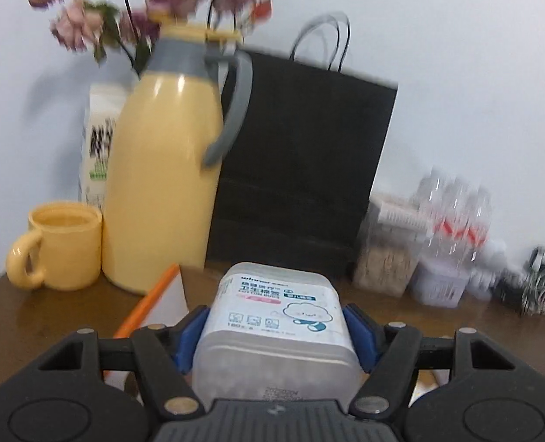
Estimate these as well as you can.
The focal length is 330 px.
Measure the straight-line distance from the spot at pixel (316, 58) to the spot at pixel (278, 410). I need it in mm. Digits only.
=> 583
Measure the straight-line distance from the spot at pixel (112, 196) to the spot at pixel (255, 185). I need it in mm. Digits only.
=> 215
Measure the straight-line distance from the spot at pixel (203, 247) to the spot at pixel (123, 248). I need it in mm. Digits only.
=> 100
What's the camera's distance to the spot at pixel (255, 185)? I need it in mm. Digits only.
=> 486
Which object has the greater depth, the spot at pixel (50, 175) or the spot at pixel (112, 196)?
=> spot at pixel (50, 175)
What distance separates the spot at pixel (123, 248) from the camera? I need it in mm. Digits only.
=> 347
By what amount is the spot at pixel (203, 247) deeper than the spot at pixel (278, 410)? I need it in mm. Digits only.
=> 343
